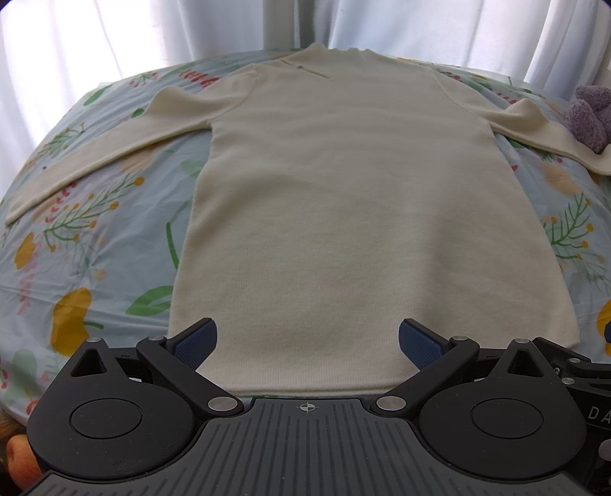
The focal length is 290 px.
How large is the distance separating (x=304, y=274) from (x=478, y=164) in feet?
0.831

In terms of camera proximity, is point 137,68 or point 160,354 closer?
point 160,354

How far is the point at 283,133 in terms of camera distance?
12.46 inches

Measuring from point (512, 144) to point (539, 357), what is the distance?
40.2cm

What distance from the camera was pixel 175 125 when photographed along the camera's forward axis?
0.349 meters

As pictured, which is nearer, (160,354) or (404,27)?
(160,354)

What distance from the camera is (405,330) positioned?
132 millimetres

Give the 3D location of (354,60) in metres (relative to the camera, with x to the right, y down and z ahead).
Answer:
(0.087, -0.352, 0.432)

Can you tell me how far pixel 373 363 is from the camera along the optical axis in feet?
0.604

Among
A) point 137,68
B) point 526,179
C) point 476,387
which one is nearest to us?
point 476,387

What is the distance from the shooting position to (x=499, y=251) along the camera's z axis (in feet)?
0.763

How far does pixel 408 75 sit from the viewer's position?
409 millimetres

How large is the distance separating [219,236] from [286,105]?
0.725 feet

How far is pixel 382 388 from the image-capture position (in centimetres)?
17.3

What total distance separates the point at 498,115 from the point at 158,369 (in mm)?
503

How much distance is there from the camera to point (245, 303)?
21.5cm

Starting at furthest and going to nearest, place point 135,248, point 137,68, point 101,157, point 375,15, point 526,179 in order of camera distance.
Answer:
point 137,68, point 375,15, point 101,157, point 526,179, point 135,248

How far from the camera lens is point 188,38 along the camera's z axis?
0.445 meters

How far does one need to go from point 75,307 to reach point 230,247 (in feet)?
0.578

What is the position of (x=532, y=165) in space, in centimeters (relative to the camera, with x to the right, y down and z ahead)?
(32.3, -12.6, 30.1)

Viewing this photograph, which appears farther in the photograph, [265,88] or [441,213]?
[265,88]

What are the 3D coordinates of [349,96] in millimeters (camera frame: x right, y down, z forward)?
(62, -223, 364)

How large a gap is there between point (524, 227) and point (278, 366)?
287mm
